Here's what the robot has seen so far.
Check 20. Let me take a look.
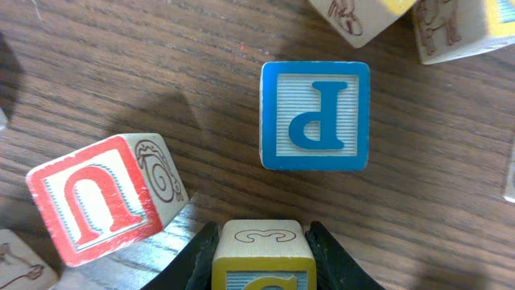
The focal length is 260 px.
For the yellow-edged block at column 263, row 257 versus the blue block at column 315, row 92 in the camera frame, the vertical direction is down.
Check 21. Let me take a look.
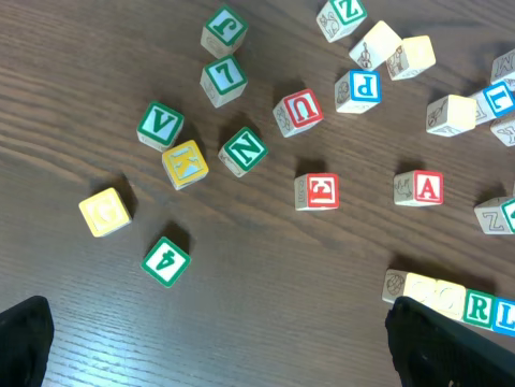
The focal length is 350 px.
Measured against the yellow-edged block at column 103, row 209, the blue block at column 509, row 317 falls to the right in the image.
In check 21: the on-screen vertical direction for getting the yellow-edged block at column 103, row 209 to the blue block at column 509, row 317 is down
